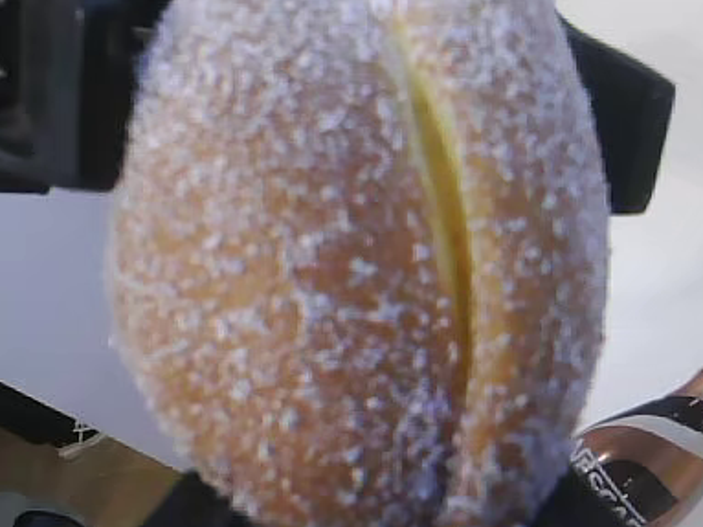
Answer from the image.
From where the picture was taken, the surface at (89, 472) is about 2723 mm away.
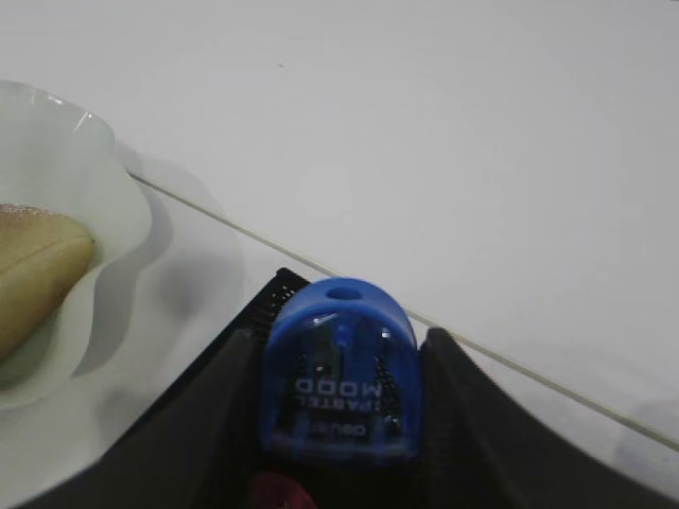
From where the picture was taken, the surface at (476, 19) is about 525 mm away.
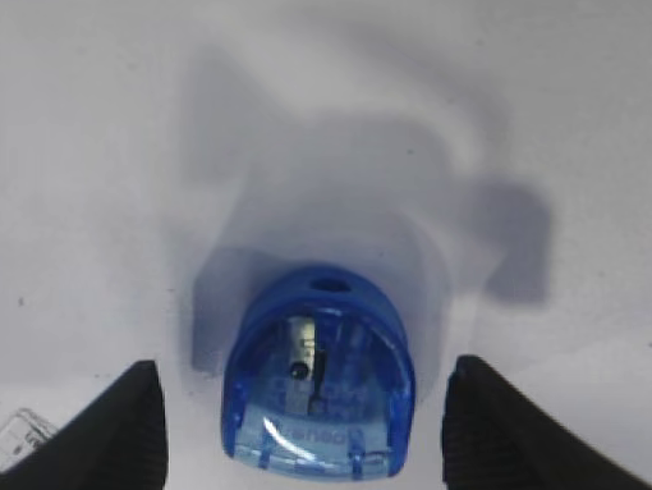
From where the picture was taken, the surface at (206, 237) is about 127 mm away.
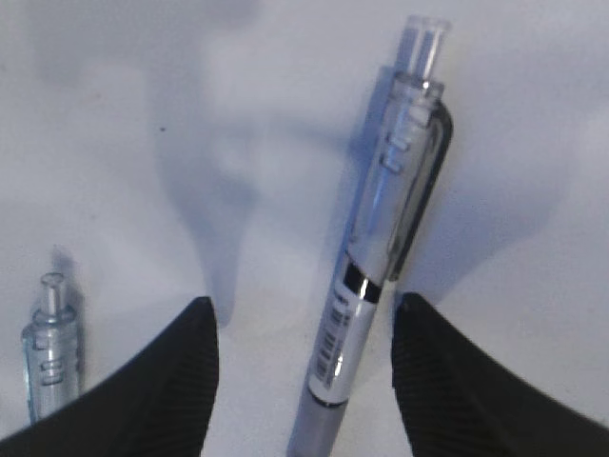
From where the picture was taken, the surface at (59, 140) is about 113 mm away.
